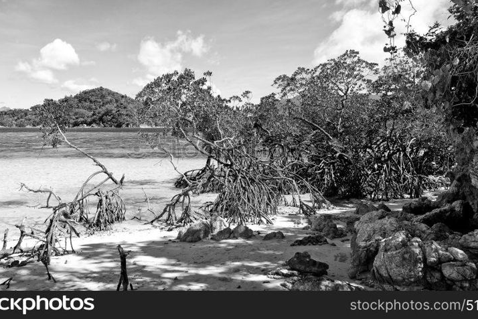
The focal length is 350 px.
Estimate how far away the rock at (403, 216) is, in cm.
557.0
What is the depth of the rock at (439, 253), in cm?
366.6
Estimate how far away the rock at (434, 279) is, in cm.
359.4
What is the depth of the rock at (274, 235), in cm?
641.4
